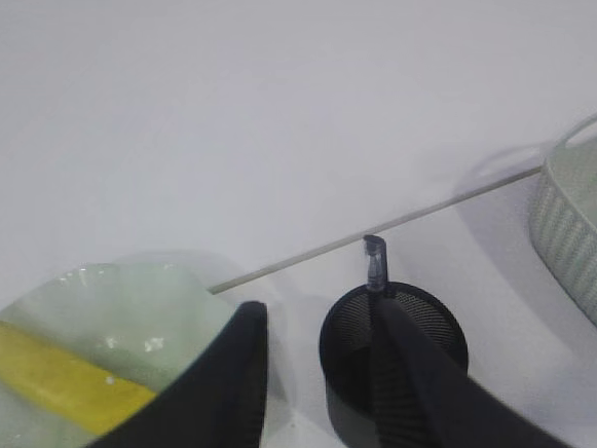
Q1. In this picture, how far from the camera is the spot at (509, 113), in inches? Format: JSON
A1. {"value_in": 20.5}

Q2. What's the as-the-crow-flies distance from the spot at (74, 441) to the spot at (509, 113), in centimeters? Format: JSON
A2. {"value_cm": 48.4}

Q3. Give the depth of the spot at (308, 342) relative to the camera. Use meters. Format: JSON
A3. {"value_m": 0.396}

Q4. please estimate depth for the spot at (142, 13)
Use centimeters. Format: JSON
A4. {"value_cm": 66.5}

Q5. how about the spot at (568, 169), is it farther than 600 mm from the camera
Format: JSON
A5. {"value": false}

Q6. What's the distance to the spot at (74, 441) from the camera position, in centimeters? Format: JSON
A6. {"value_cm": 36.5}

